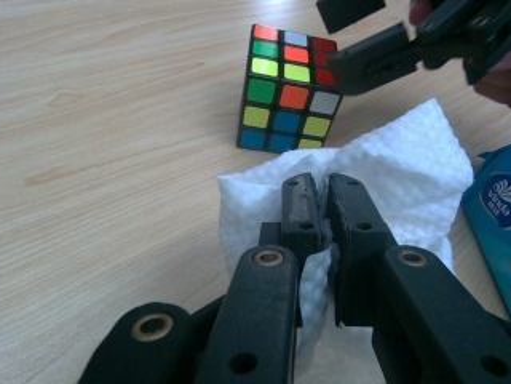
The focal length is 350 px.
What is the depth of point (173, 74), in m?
0.260
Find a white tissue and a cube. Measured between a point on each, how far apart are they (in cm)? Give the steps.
White tissue: at (406, 159), depth ≈ 10.1 cm
Cube: at (291, 103), depth ≈ 19.9 cm
Difference in the image plane ≈ 5.2 cm
Depth difference = 19.9 - 10.1 = 9.8 cm
Straight-line distance = √(difference in the image plane² + depth difference²) = √(5.2² + 9.8²) = 11.1 cm
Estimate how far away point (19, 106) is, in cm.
21.1
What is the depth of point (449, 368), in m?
0.046
